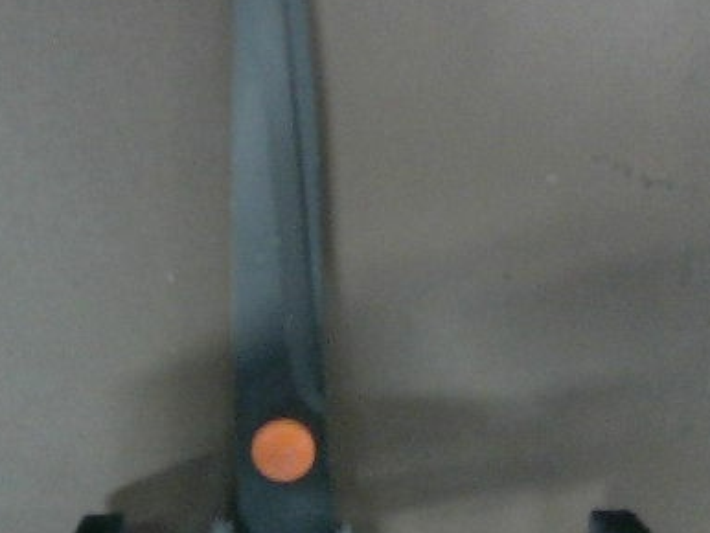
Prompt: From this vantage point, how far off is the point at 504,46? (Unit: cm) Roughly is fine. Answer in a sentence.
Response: Looking through the camera, the point at 504,46 is about 13 cm away.

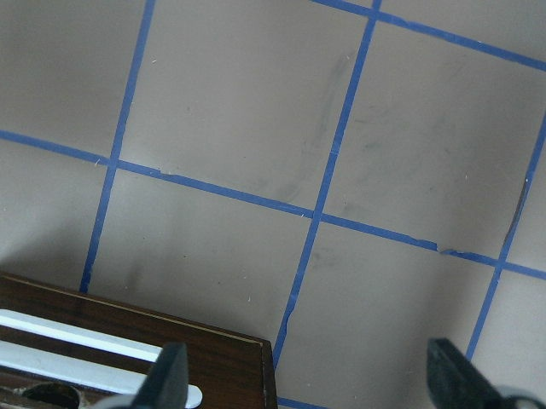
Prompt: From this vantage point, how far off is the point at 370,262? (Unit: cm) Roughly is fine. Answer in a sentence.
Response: Looking through the camera, the point at 370,262 is about 48 cm away.

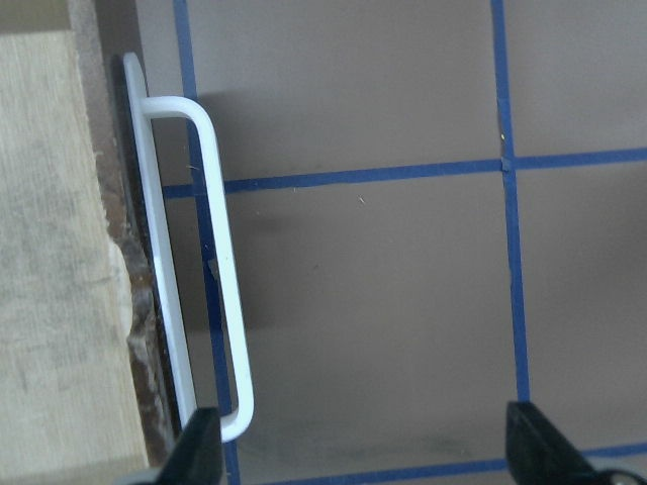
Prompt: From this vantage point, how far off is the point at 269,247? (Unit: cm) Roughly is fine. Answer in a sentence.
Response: Looking through the camera, the point at 269,247 is about 36 cm away.

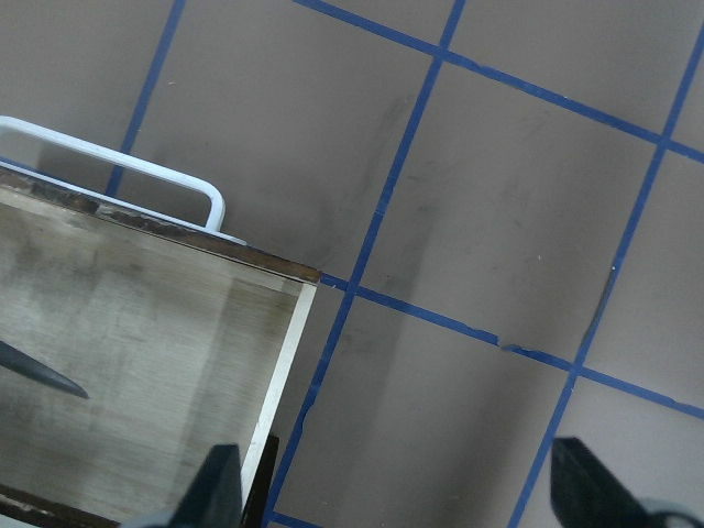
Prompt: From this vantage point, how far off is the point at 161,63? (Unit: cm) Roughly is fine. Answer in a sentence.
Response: Looking through the camera, the point at 161,63 is about 47 cm away.

